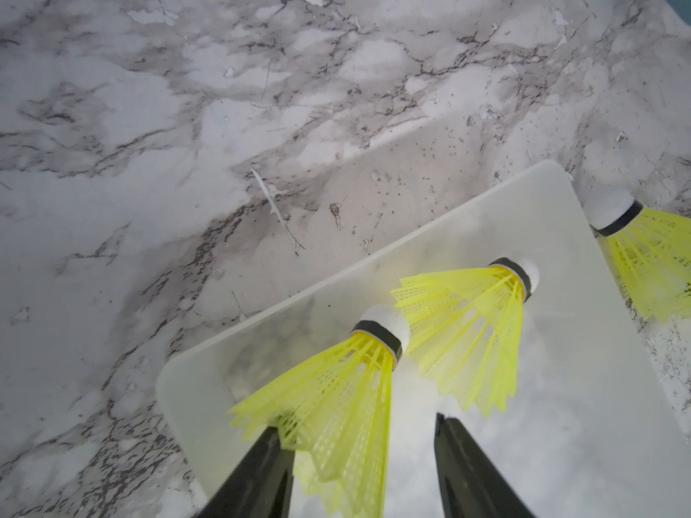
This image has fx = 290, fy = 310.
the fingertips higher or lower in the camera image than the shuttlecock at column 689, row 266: lower
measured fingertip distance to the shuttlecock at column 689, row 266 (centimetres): 21.6
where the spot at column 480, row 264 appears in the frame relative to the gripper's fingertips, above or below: above
